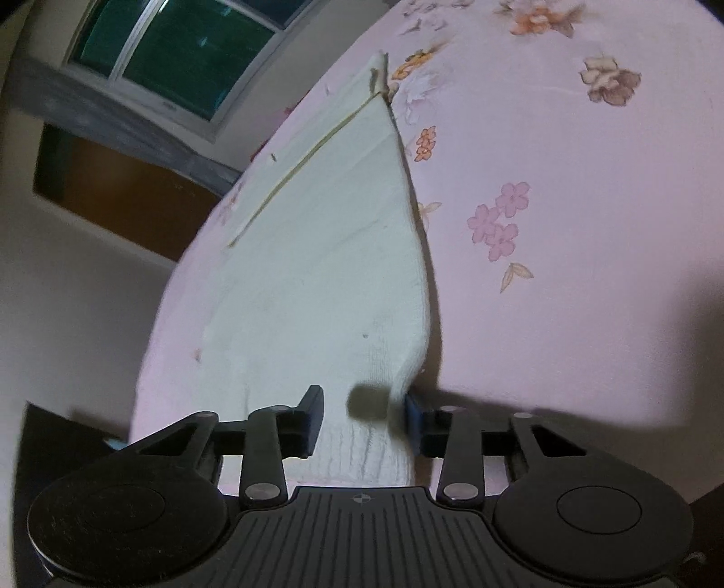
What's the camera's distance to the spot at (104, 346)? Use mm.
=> 1886 mm or so.
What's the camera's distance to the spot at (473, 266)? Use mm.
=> 163 mm or so.
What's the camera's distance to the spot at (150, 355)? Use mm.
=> 876 mm or so.
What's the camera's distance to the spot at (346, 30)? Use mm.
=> 1428 mm or so.
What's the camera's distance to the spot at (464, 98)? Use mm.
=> 217 mm or so.
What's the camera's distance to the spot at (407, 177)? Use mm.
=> 236 mm or so.
